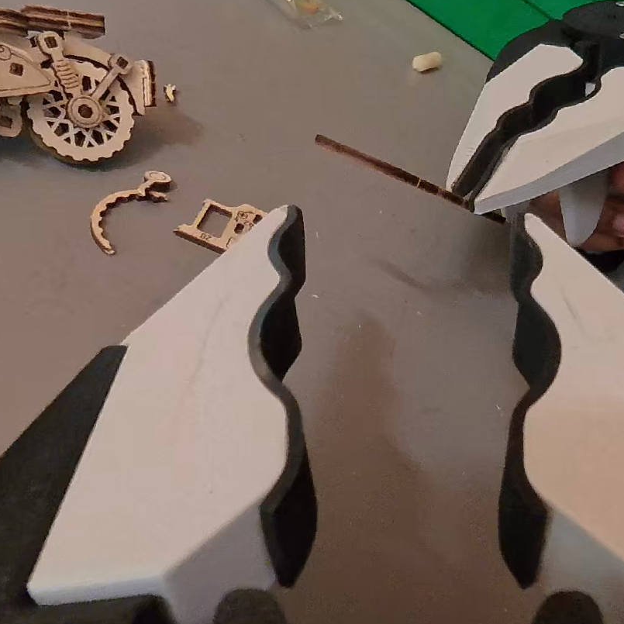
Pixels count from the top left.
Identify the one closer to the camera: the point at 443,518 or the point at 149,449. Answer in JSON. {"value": "point at 149,449"}
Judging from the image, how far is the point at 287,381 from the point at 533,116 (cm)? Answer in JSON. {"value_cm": 13.3}
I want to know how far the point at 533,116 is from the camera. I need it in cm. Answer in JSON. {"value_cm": 22.1}
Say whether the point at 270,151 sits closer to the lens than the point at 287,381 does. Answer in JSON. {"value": false}
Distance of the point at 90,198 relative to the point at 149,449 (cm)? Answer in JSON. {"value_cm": 16.5}
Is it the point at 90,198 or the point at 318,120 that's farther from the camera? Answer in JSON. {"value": "point at 318,120"}
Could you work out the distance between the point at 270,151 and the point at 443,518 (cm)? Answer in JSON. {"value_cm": 17.2}
